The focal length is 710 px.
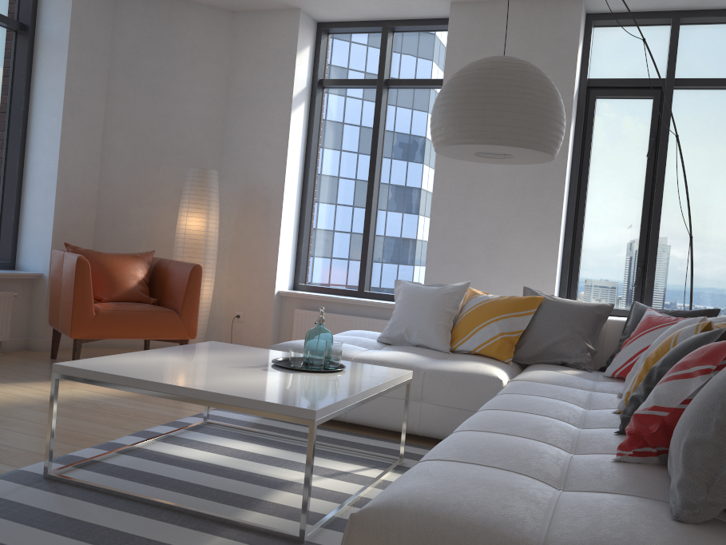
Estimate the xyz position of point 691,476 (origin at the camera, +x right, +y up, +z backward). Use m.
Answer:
(0.73, -0.45, -1.58)

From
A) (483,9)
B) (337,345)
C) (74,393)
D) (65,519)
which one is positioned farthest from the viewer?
(483,9)

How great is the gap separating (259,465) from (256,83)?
3959 mm

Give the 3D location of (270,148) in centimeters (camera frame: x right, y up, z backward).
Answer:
(-79, 107, -607)

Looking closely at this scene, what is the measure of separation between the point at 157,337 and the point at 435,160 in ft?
8.15

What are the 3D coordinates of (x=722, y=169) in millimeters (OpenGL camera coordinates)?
(2673, 769, -5263)

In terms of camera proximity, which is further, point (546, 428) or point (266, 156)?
point (266, 156)

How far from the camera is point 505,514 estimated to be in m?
1.52

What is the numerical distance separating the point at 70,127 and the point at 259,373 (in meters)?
3.57

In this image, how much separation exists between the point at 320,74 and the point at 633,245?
120 inches

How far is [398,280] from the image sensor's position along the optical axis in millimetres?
4724

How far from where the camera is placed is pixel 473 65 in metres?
3.05

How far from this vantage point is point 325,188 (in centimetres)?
639

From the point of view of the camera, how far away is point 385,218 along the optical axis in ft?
20.3

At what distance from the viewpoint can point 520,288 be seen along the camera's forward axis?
5314 mm

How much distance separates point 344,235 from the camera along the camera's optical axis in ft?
20.7

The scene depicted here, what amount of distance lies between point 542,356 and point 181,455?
6.94 feet

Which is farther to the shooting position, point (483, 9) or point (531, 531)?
point (483, 9)

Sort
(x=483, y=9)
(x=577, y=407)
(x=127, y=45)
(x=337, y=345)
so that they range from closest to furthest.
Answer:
(x=577, y=407) → (x=337, y=345) → (x=483, y=9) → (x=127, y=45)

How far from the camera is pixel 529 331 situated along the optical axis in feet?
13.6

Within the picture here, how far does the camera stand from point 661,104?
212 inches

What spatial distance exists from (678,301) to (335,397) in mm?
3783
